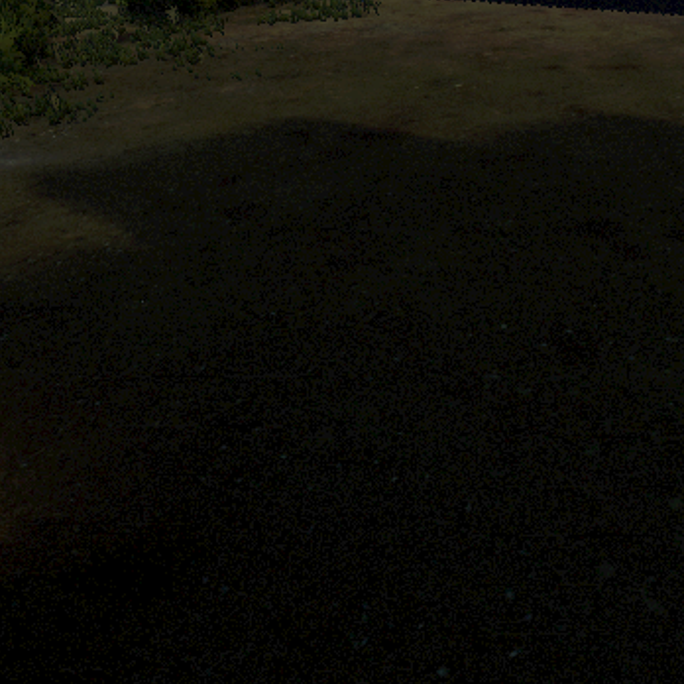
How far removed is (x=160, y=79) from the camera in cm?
1987

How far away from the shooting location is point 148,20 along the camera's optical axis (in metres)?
31.7

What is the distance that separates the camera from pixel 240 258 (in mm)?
8091

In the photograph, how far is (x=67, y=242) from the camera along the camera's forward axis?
29.7ft

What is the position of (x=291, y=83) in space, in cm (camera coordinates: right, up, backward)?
(-106, 639, -1732)

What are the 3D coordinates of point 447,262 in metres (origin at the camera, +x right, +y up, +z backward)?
(1.24, 0.88, -7.22)

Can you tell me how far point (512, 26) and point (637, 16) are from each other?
4090 millimetres

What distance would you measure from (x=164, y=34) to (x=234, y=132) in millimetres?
16028

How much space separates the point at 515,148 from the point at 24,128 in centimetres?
1114

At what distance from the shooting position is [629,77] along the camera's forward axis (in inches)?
563

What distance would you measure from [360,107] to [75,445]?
11.2m

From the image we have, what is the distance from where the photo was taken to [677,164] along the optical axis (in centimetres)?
919

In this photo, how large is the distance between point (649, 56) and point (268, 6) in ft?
65.0

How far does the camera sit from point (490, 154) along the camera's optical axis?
10.6 meters

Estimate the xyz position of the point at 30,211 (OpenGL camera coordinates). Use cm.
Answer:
(-443, 181, -1041)

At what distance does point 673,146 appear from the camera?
9884 mm

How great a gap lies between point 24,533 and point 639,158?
9.38m

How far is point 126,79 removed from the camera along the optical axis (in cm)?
2043
